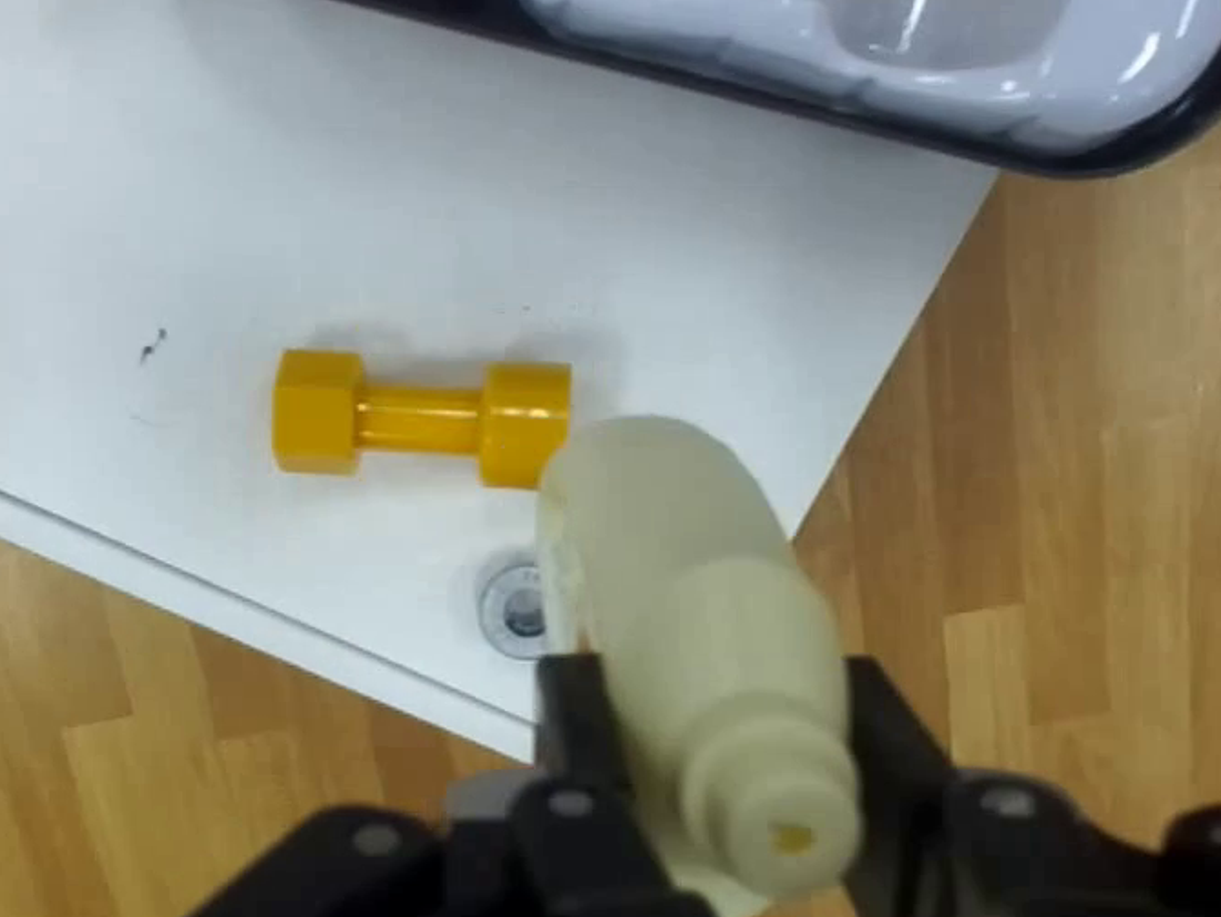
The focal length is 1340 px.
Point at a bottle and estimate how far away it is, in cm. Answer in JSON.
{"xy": [704, 600], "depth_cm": 15.1}
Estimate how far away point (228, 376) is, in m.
0.318
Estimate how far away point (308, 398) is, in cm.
29.4
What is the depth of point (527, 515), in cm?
32.7
